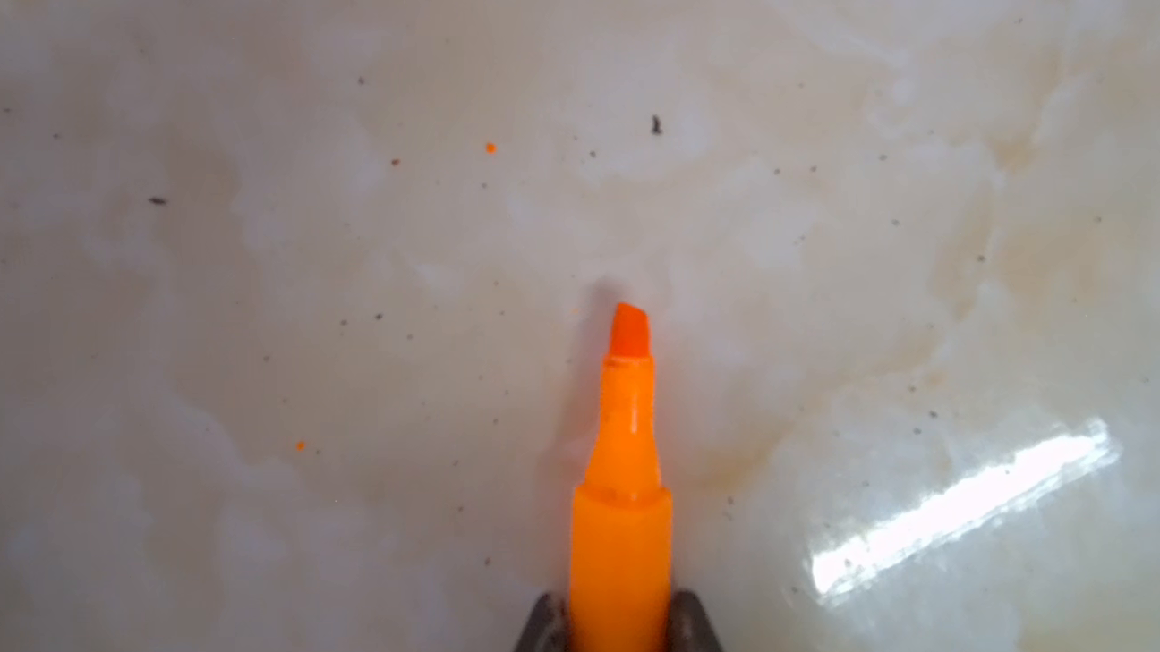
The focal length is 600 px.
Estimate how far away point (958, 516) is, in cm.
9.5
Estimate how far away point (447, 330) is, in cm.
9.8
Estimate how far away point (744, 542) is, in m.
0.10
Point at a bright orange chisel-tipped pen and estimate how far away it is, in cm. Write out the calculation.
Pixel: (620, 519)
Endpoints: (570, 561), (670, 566)
Apparent size = sqrt((670 - 570)**2 + (566 - 561)**2) = 100 px
Real size ~ 1.4 cm
Depth = focal length * real size / apparent size = 600 * 1.4 / 100 = 8.4 cm
